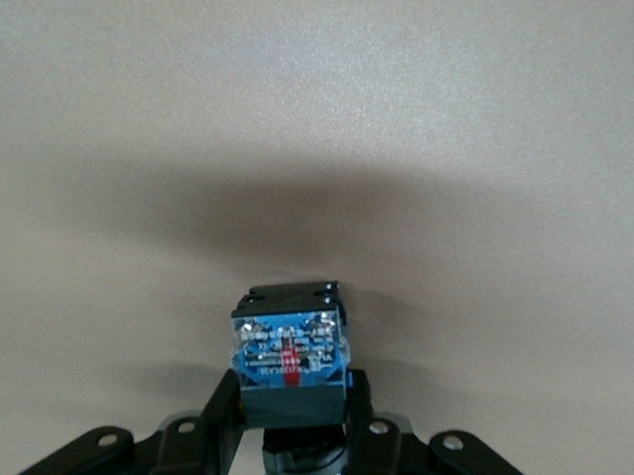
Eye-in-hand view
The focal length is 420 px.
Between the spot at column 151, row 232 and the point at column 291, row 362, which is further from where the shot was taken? The spot at column 151, row 232
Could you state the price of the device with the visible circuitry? The price cannot be determined from the photo.
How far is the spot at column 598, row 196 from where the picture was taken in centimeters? 14.1 centimetres
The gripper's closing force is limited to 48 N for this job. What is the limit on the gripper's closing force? 48 N
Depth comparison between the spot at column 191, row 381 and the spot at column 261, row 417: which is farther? The spot at column 191, row 381
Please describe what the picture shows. The picture shows black gripper arms around a small device with a translucent blue casing, visible circuitry and a black top, against a plain, pale surface marked by soft shadows.
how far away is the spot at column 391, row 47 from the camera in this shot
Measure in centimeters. 13.6 centimetres
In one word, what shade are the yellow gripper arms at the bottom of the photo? Black
